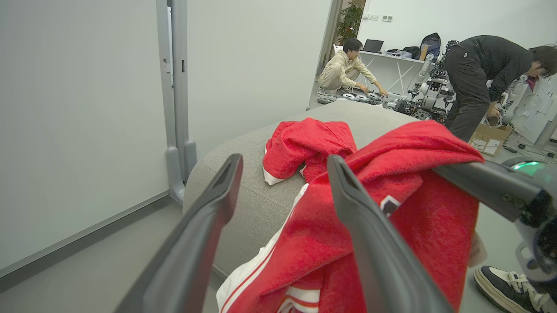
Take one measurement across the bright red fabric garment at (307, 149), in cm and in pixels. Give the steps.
Real size ≈ 17.0 cm
Edge pixels: (264, 156), (354, 142)
Apparent size = √((354 - 264)² + (156 - 142)²) = 91 px
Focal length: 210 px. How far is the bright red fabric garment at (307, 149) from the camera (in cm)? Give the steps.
Depth = focal length × real size / apparent size = 210 × 17.0 / 91 = 39.2 cm
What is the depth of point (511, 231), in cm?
90.2
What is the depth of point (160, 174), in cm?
67.8
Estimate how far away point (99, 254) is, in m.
0.551
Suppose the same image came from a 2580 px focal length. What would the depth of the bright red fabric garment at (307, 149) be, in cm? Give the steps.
Depth = focal length × real size / apparent size = 2580 × 17.0 / 91 = 482.0 cm
